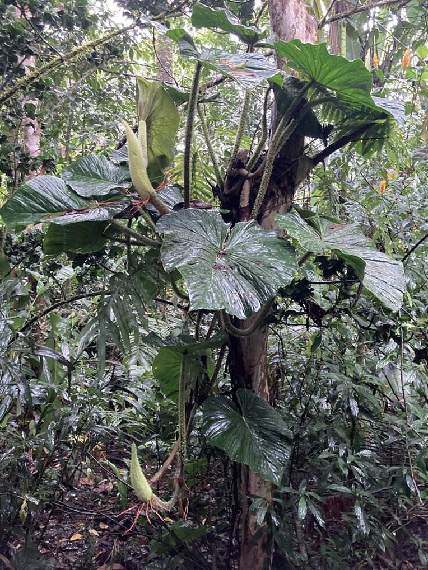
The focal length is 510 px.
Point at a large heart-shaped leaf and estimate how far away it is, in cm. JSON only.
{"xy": [224, 261], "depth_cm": 173.0}
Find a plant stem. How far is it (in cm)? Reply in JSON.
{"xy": [190, 134], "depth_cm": 198.5}
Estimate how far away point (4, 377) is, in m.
2.210
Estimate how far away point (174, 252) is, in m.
1.698
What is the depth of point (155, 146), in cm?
237.5
